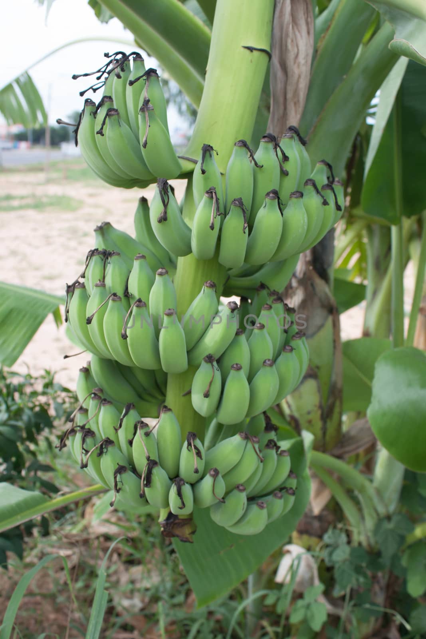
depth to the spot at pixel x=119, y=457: 808 millimetres
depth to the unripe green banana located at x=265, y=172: 768 millimetres
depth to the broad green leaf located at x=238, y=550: 966 millimetres
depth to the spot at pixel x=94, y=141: 778 millimetres
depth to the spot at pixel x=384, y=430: 880 millimetres
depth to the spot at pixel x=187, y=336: 788 millimetres
